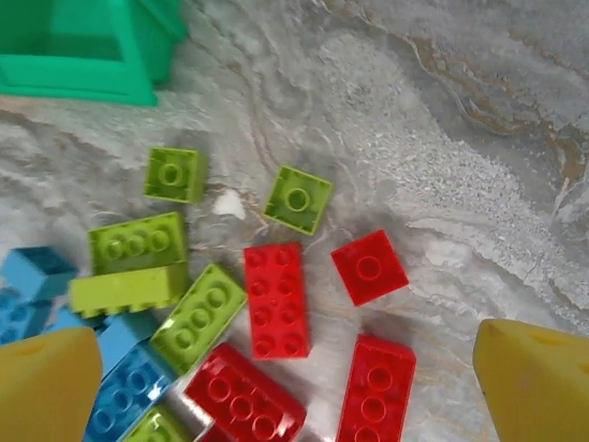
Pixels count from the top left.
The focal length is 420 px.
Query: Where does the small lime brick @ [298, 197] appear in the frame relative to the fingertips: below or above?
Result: above
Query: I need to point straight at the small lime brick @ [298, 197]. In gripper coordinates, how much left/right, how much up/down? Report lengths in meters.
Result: 0.009 m to the right, 0.038 m down
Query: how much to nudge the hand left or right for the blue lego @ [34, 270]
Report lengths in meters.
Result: 0.153 m to the left
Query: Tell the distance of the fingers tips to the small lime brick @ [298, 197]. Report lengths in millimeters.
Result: about 151 mm
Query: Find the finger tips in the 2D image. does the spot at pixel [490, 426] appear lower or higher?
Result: lower
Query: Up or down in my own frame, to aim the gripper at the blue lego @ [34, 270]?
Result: down
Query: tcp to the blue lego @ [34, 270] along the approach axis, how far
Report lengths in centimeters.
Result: about 14.0 cm
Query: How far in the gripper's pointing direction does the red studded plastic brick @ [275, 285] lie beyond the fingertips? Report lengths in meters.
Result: about 0.120 m
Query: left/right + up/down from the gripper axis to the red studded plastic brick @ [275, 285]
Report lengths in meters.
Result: 0.005 m to the left, 0.080 m down
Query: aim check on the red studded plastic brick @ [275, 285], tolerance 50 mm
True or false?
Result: false
